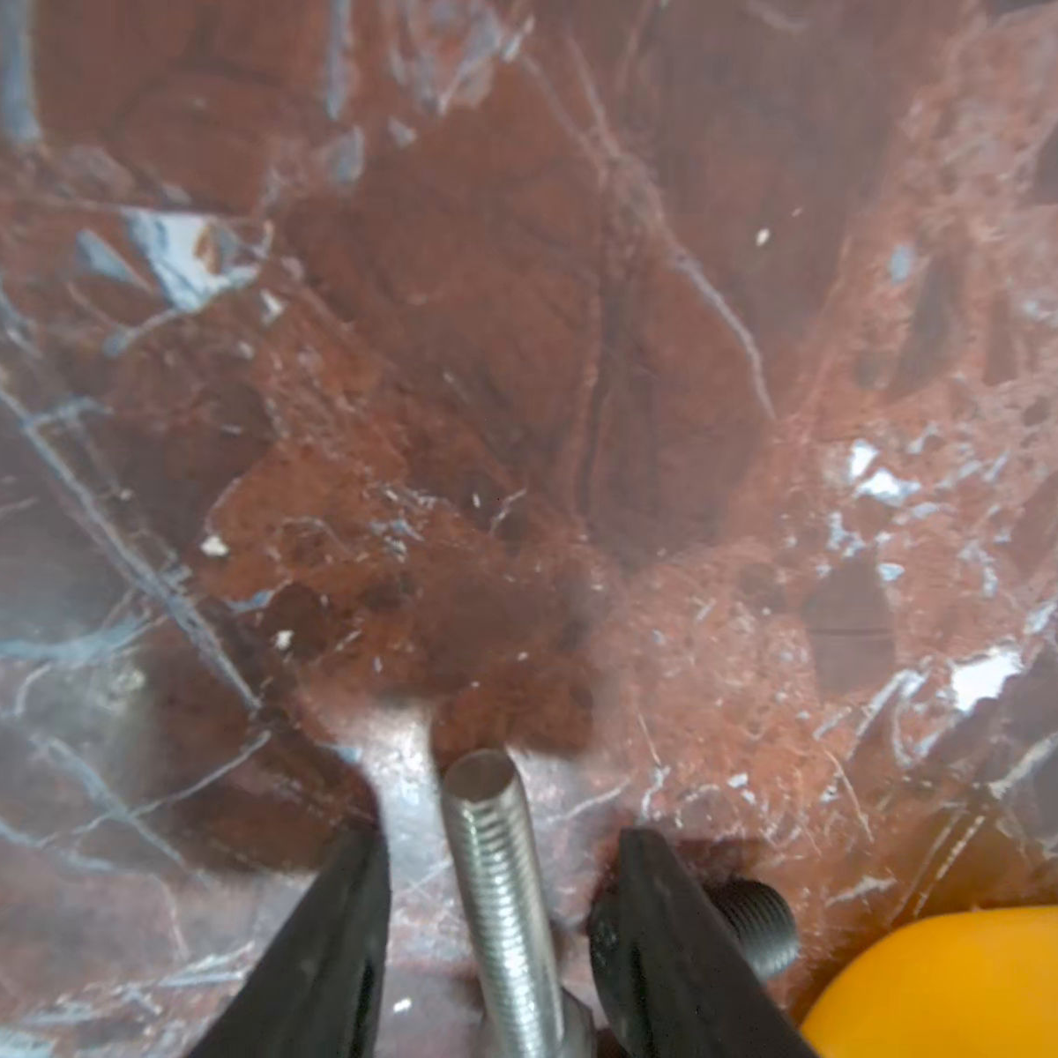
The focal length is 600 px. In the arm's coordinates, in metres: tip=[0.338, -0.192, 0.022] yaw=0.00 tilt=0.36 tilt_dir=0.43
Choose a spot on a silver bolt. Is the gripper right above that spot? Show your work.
Silver bolt: pixel (485, 809)
Going straight down, the gripper lands at: (503, 863)
Offset right in the image ~ -0.003 m
Offset up in the image ~ 0.012 m
Image right, in the arm's axes = (cos(yaw), sin(yaw)) = (cos(0.00), sin(0.00)) = (1.000, 0.000)
Image up, in the arm's axes = (-sin(yaw), cos(yaw)) = (0.000, 1.000)
Move = offset right * image right + offset up * image up = -0.003 * (1.000, 0.000) + 0.012 * (0.000, 1.000) = (-0.003, 0.012) m
New position = tip + move = (0.338, -0.192) + (-0.003, 0.012) = (0.335, -0.180) m
Length of the move = sqrt((-0.003)**2 + 0.012**2) = 0.012 m
Lined up (within 0.02 m)? 0.012 < 0.02, so yes
